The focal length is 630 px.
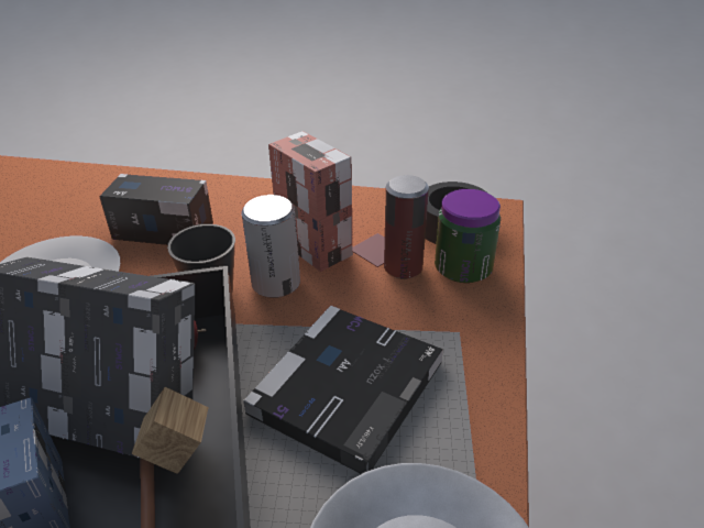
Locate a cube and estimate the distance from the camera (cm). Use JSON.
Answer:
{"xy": [171, 430], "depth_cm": 52.3}

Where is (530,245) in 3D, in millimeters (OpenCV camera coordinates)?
(568, -58, 2043)

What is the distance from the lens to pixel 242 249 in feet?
2.99

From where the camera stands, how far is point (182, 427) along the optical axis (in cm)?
53.1

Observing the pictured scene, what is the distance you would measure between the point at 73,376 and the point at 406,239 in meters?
0.42

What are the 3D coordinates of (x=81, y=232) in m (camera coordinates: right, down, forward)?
(-0.418, -0.049, 0.950)

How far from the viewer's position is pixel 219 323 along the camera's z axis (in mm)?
776

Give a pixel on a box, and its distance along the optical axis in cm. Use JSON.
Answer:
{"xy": [154, 207], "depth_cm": 88.0}

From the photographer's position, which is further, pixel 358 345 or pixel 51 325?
pixel 358 345

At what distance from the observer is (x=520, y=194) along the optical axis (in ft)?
7.52

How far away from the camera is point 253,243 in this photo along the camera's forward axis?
77.0cm

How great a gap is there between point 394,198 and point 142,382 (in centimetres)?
37.3

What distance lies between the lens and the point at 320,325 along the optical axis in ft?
2.44

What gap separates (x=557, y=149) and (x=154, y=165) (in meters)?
1.62

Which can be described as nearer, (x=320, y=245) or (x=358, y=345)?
(x=358, y=345)

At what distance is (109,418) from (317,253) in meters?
0.36

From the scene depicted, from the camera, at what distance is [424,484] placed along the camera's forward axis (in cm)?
58.5

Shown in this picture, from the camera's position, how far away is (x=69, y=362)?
58.2 centimetres

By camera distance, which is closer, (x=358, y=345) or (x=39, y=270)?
(x=39, y=270)
